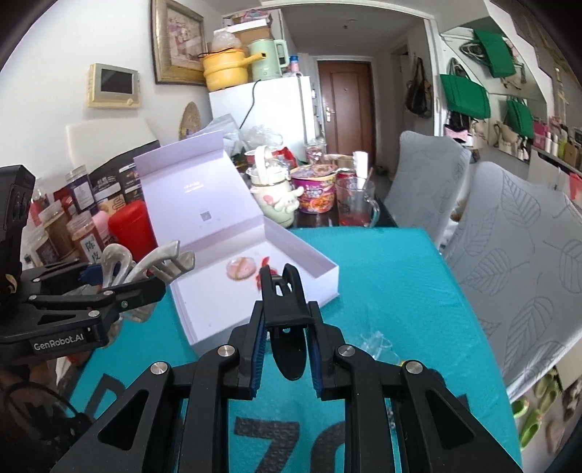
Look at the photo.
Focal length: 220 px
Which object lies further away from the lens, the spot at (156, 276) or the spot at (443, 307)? the spot at (443, 307)
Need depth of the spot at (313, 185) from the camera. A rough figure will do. 539 mm
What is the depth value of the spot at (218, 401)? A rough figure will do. 53 mm
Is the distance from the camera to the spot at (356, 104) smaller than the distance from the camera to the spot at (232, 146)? no
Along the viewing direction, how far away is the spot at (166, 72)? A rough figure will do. 591 mm
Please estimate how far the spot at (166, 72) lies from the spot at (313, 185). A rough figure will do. 773 mm
